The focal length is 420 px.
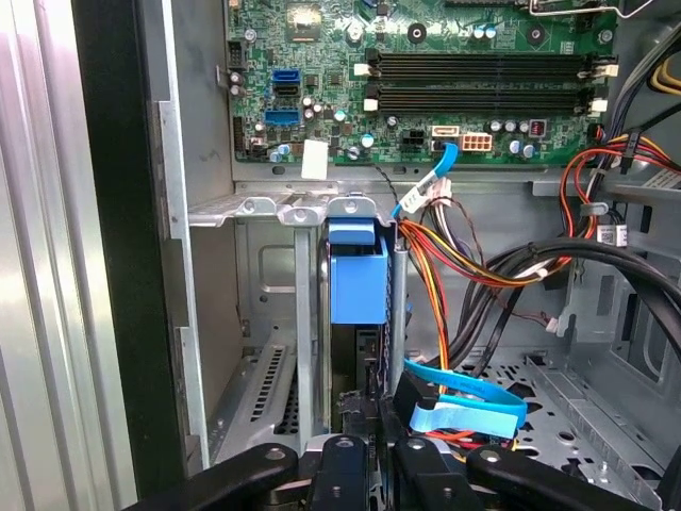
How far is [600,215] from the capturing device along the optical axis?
0.265 meters

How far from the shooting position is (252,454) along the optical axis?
4.16 inches

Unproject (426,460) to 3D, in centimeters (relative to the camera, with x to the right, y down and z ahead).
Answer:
(2.1, 4.9, 10.3)

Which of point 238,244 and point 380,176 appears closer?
point 380,176

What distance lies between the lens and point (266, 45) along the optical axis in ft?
0.897

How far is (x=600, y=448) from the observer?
0.229 meters

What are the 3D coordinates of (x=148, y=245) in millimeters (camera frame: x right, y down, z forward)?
(-64, -5, 140)

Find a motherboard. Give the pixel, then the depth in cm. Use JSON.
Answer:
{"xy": [426, 73], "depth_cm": 27.2}

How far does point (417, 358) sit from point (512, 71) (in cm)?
20.8

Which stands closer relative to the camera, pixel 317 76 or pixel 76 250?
pixel 317 76

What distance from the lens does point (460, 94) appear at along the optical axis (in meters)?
0.275

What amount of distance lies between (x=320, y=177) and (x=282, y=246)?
0.095 meters

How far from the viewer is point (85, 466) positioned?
14.52 inches

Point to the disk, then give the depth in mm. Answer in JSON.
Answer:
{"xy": [356, 279], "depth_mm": 160}

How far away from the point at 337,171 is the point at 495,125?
0.358 feet

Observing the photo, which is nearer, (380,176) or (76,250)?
(380,176)

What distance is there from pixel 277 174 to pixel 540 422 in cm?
23.6

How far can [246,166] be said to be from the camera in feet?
0.969

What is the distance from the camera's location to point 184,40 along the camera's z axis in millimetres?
204
